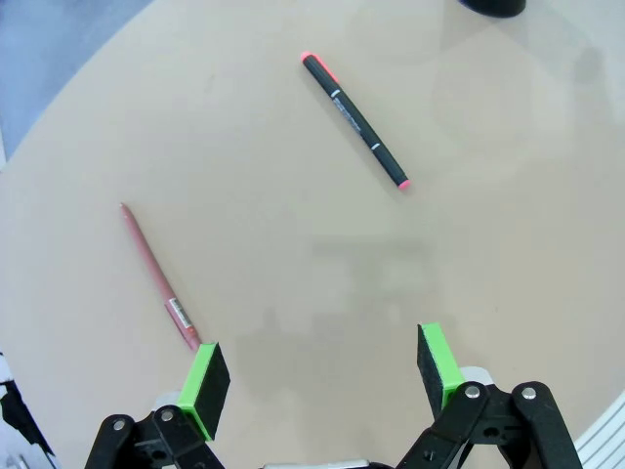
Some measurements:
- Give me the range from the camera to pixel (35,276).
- 0.302m.
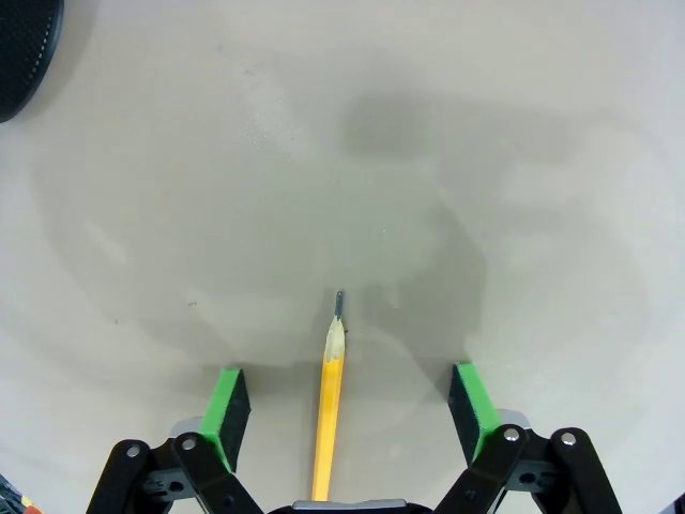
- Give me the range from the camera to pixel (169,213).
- 0.131m.
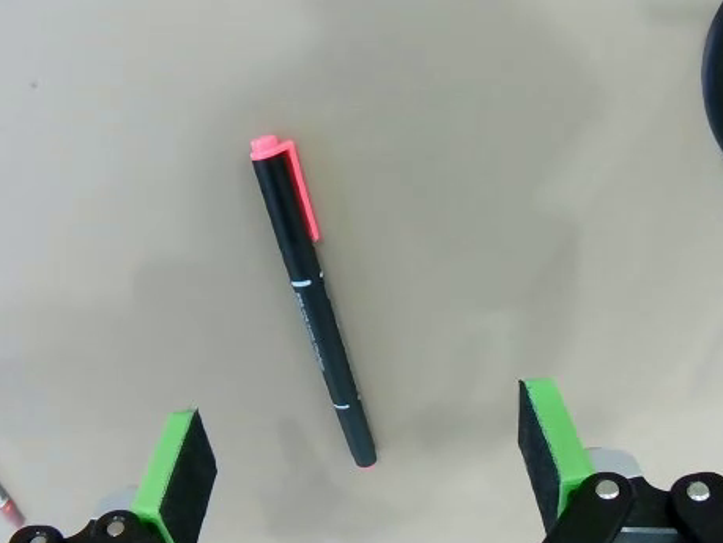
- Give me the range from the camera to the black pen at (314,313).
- 0.192m.
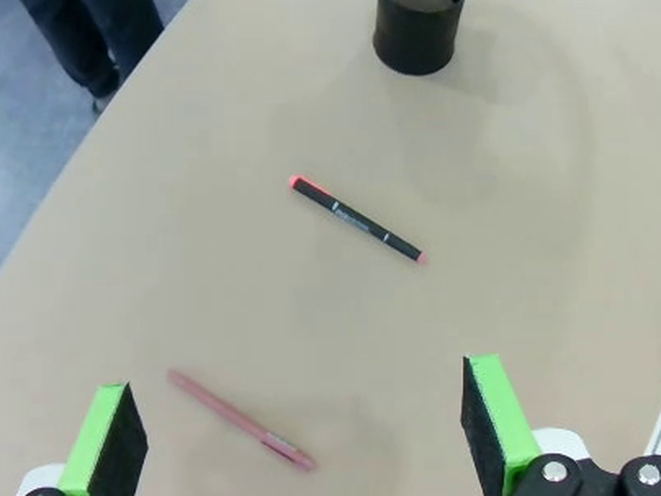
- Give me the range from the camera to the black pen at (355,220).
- 0.513m.
